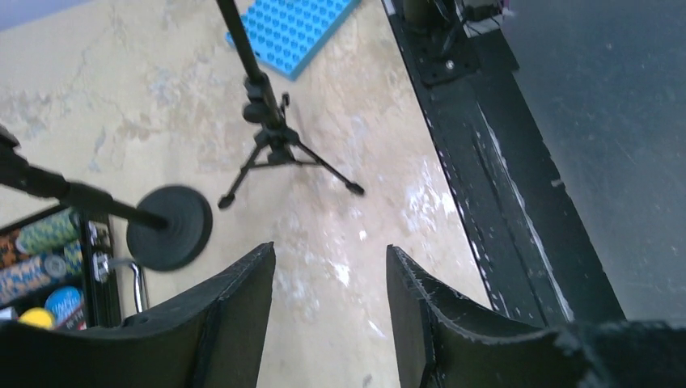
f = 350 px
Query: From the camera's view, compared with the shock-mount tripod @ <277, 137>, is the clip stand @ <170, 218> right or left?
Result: left
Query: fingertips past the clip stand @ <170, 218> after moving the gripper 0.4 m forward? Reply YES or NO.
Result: YES
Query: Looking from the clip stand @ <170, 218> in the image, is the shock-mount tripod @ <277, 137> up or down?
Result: up
